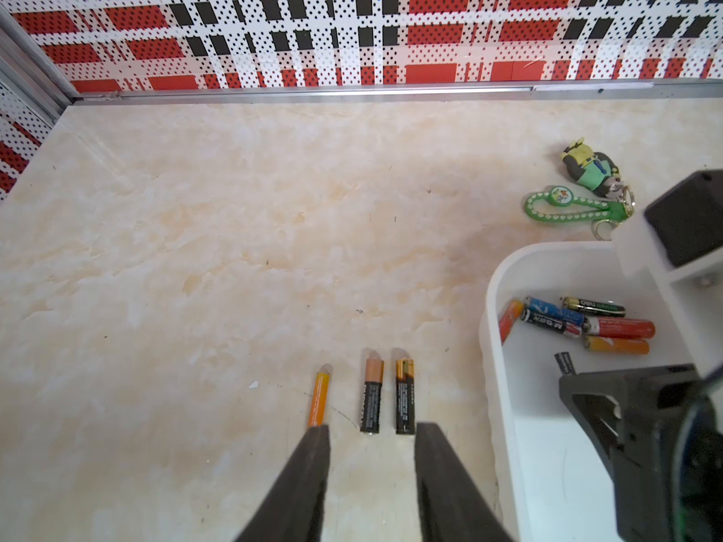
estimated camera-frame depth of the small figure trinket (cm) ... 29.1
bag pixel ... No bag in view.
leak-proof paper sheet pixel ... Leak-proof paper sheet not found.
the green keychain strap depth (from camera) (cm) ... 29.7
